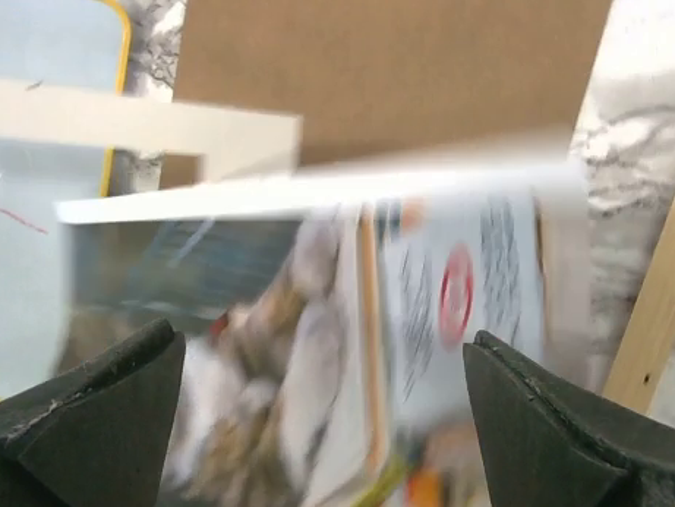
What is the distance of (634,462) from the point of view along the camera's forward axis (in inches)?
2.64

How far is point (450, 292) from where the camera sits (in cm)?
20.7

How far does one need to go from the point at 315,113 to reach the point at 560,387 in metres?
0.310

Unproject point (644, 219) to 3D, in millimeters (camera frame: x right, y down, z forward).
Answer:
(152, -17, 281)

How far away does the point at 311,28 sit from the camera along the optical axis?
1.258 ft

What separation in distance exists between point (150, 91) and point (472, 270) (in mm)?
365

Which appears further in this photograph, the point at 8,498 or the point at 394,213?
the point at 394,213

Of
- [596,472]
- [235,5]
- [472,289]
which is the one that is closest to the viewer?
[596,472]

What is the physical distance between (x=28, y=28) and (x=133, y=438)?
1.365 feet

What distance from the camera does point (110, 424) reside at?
0.112 m

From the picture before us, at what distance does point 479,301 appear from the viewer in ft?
0.674

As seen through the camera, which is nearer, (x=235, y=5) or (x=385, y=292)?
(x=385, y=292)

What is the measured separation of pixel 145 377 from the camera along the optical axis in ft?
0.433

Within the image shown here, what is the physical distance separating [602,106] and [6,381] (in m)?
0.499

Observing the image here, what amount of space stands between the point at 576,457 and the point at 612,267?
23.4cm

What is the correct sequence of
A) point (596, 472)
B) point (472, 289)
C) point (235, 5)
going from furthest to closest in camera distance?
point (235, 5) > point (472, 289) > point (596, 472)

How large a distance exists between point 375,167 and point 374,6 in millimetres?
99

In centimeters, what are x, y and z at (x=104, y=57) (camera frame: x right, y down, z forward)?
(-18.3, -15.4, 45.5)

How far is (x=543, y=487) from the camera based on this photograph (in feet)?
0.311

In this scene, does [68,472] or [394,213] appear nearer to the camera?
[68,472]

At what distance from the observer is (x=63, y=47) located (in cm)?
44.3

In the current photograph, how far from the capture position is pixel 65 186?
468 mm

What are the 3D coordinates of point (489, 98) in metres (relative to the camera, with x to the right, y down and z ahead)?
(0.084, -0.085, 0.319)
